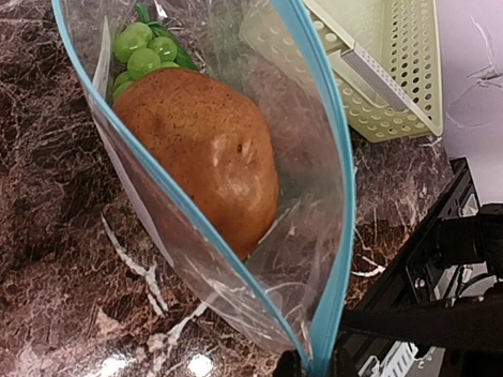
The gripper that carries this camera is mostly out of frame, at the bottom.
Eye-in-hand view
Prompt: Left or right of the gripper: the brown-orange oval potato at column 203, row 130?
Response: I'm going with left.

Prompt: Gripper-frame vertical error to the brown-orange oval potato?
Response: 4.8 centimetres up in the tool frame.

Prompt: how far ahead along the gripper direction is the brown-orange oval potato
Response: About 5.9 centimetres along the axis.

